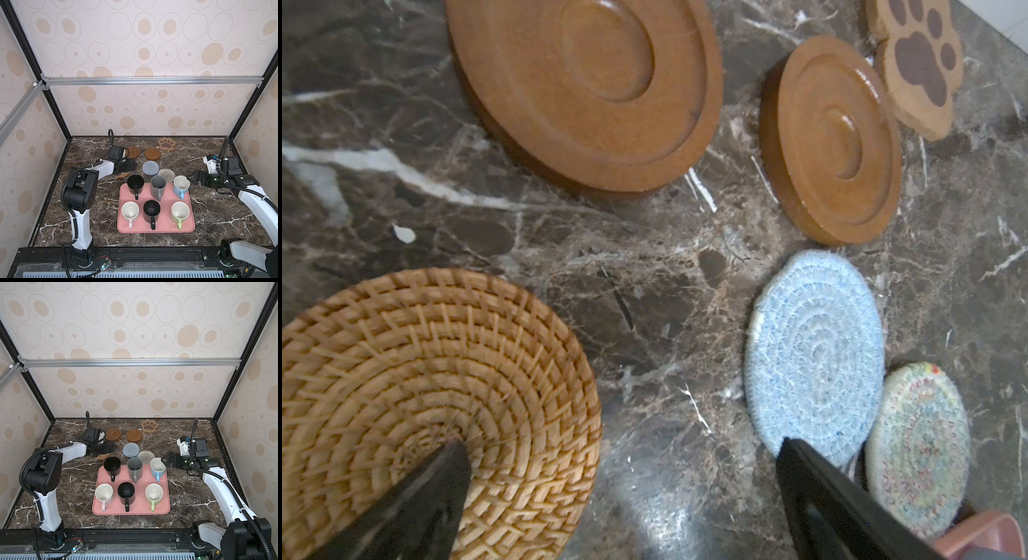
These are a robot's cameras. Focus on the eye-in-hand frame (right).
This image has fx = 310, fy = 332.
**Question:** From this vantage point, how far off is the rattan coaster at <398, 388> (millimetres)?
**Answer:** 84

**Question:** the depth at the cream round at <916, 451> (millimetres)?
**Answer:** 216

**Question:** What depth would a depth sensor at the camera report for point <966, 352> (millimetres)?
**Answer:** 268

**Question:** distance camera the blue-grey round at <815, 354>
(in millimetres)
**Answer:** 173

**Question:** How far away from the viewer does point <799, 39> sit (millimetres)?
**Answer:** 192

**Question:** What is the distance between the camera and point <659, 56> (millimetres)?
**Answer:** 134

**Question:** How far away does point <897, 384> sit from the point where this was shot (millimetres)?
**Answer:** 207

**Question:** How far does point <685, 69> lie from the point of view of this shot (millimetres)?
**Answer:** 139

